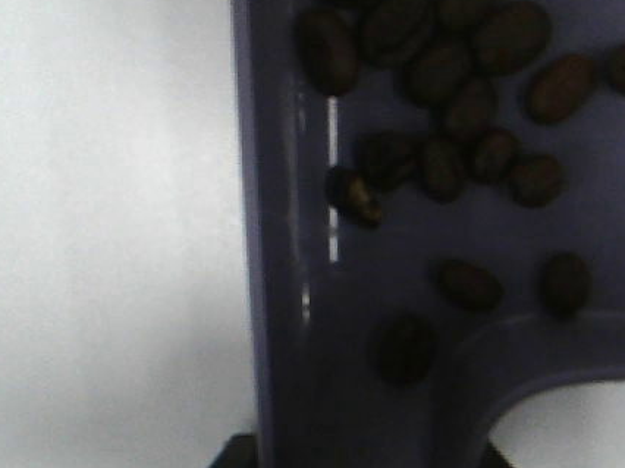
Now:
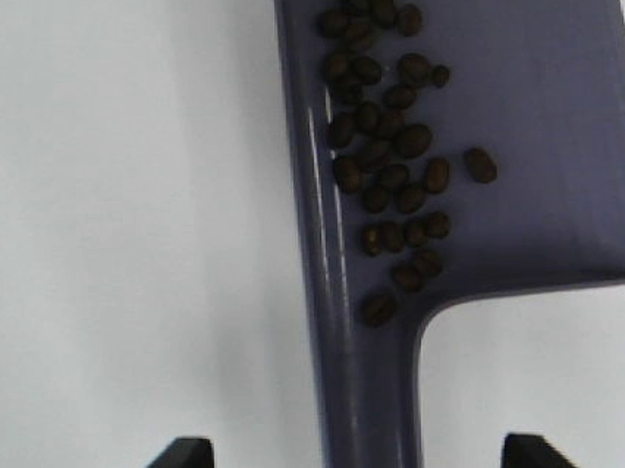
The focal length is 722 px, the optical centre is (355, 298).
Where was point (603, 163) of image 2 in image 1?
out of view
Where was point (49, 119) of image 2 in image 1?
out of view
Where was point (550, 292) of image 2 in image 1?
out of view
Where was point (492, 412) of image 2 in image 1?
out of view
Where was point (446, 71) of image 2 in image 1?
out of view
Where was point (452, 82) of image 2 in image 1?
out of view
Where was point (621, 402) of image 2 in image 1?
out of view
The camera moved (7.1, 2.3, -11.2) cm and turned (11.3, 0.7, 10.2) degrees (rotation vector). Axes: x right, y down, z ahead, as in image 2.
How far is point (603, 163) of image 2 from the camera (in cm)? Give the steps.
In image 1: out of view, so can't triangulate
Depth ≈ 23.1 cm
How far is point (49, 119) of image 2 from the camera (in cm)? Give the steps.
In image 1: out of view, so can't triangulate
Depth ≈ 21.8 cm
